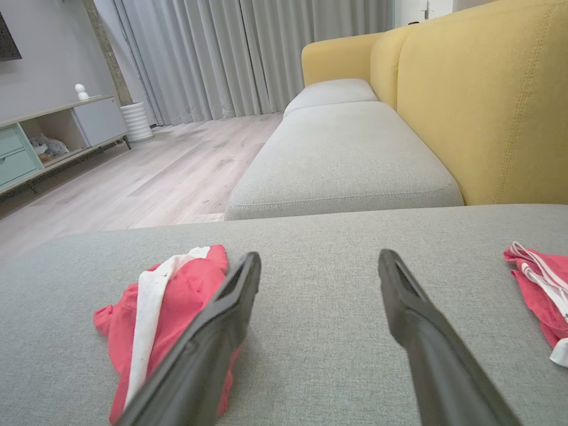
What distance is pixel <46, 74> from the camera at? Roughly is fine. 2.6 m.
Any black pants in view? No.
